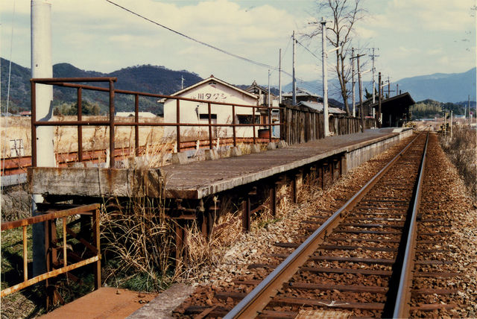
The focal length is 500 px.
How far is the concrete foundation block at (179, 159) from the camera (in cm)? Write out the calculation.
Endpoints: (171, 158), (188, 158)
Real size ≈ 33.9 cm
Apparent size = 188 − 171 = 17 px
Distance = focal length × real size ÷ apparent size = 500 × 33.9 ÷ 17 = 997.1 cm
